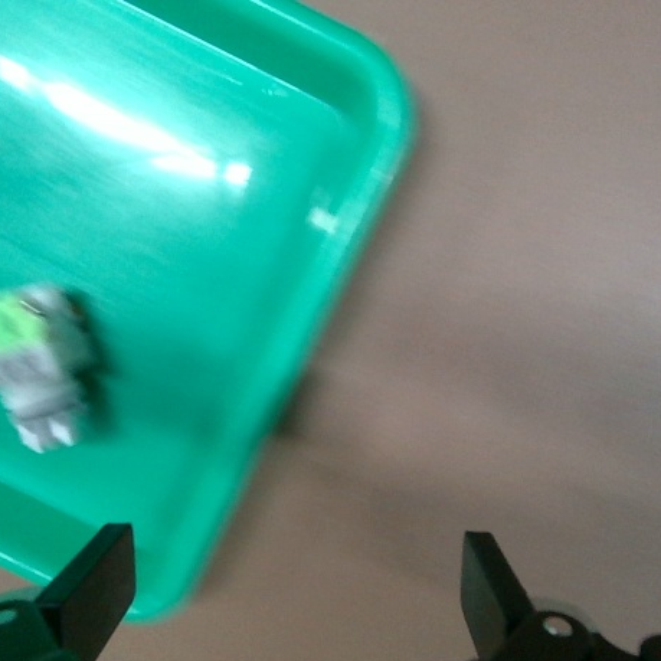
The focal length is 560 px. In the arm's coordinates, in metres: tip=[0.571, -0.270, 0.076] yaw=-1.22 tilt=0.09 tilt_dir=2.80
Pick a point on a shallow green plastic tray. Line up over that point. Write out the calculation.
Shallow green plastic tray: pixel (183, 162)
Where the gripper would land: (322, 464)
Gap right in the picture ≈ -0.051 m
Gap up in the picture ≈ 0.127 m
Picture right, in the arm's axes = (cos(yaw), sin(yaw)) = (cos(-1.22), sin(-1.22)) = (0.344, -0.939)
Picture up, in the arm's axes = (-sin(yaw), cos(yaw)) = (0.939, 0.344)
Move = gap right * picture right + gap up * picture up = -0.051 * (0.344, -0.939) + 0.127 * (0.939, 0.344) = (0.102, 0.092) m
New position = tip + move = (0.571, -0.270) + (0.102, 0.092) = (0.673, -0.178) m
Distance to move = sqrt(0.102^2 + 0.092^2) = 0.137 m
Lined up to begin with (within 0.02 m)? 0.137 >= 0.02, so no
